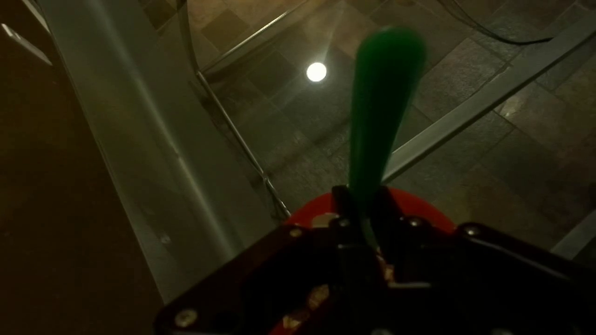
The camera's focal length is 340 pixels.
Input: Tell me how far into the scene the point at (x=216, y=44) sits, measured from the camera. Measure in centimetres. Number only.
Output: 134.7
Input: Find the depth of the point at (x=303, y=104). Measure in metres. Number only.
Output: 1.170
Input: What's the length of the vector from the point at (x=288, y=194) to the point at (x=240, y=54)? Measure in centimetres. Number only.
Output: 59.9
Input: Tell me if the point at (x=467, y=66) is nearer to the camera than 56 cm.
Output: no
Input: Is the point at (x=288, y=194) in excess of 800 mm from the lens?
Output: yes
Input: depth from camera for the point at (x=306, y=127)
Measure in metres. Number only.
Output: 1.138
